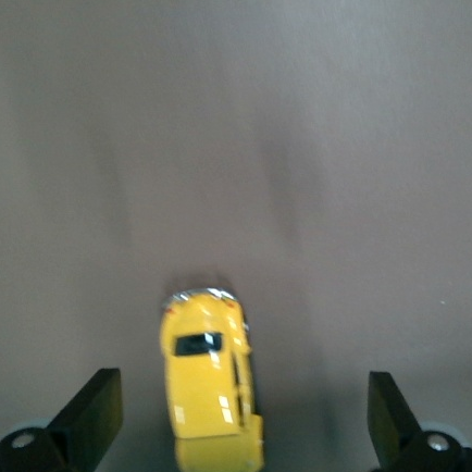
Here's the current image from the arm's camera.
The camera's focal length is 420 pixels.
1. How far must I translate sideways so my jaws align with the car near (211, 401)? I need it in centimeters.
2.2 cm to the left to line up with the car near (211, 401).
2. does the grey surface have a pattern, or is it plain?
it's plain, with just some soft shadows and shiny patches.
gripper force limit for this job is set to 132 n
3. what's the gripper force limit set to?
it's set to 132 n.
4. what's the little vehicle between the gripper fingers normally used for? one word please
play
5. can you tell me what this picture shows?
a yellow toy car sits on a plain grey surface between two black gripper fingers.
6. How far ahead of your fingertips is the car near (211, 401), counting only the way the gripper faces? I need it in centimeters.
The car near (211, 401) is 4.7 cm ahead.
